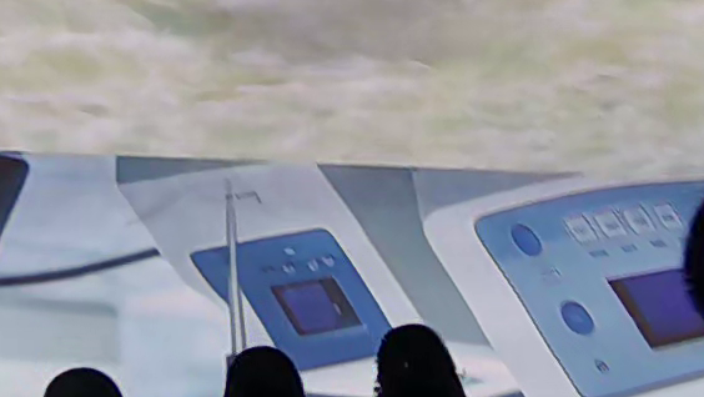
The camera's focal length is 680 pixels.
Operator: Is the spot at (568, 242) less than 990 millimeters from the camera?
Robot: yes
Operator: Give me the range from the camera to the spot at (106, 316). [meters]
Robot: 0.434 meters
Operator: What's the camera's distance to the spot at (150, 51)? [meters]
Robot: 0.286 meters
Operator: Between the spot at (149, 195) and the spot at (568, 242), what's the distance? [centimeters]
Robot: 34.3 centimeters
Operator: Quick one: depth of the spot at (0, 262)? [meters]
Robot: 0.418 meters
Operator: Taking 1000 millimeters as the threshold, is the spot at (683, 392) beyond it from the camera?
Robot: no
